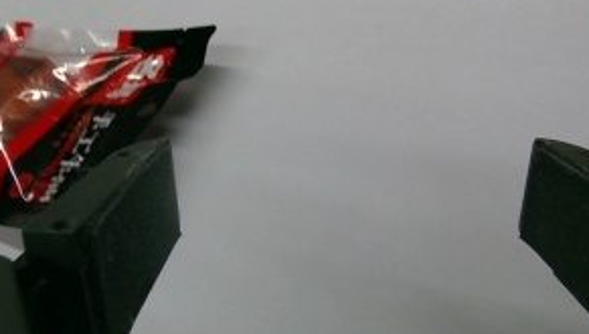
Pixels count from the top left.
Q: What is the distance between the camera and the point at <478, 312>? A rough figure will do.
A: 12 centimeters
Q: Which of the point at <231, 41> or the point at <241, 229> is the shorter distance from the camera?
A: the point at <241, 229>
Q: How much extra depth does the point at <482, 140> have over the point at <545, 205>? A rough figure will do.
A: 7 centimeters
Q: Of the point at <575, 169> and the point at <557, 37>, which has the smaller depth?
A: the point at <575, 169>
